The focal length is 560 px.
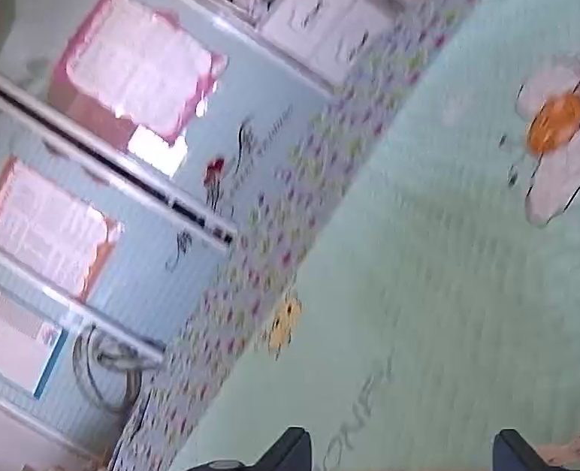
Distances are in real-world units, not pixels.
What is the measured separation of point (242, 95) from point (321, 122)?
106.1 centimetres

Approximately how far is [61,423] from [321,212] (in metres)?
2.291

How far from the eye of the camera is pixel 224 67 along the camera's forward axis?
2.232 m

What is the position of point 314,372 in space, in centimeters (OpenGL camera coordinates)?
(2.1, -12.3, -49.6)

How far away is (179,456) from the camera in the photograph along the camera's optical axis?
2.638 feet

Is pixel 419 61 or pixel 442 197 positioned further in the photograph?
pixel 419 61

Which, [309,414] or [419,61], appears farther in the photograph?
[419,61]

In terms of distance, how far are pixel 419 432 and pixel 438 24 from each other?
75.5cm

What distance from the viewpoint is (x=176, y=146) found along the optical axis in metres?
2.300

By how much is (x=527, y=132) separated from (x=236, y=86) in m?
1.985

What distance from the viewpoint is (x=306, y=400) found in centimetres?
47.8

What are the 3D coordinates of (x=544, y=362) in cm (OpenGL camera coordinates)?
(11.8, -5.9, -23.8)

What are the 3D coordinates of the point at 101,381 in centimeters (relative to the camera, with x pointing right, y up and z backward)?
(-91.9, -65.5, -251.0)

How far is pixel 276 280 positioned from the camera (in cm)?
86.2

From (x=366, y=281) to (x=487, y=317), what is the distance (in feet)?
0.680

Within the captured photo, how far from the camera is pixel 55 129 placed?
2248 millimetres

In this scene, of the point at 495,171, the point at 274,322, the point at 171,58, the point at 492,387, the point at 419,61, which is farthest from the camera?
the point at 171,58

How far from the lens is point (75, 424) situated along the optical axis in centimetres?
254.0

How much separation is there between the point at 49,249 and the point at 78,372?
0.592 metres

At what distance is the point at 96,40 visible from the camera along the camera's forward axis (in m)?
2.161

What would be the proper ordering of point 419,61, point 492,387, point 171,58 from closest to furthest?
point 492,387
point 419,61
point 171,58

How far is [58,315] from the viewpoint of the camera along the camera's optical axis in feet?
7.948

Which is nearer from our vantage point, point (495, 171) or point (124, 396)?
point (495, 171)
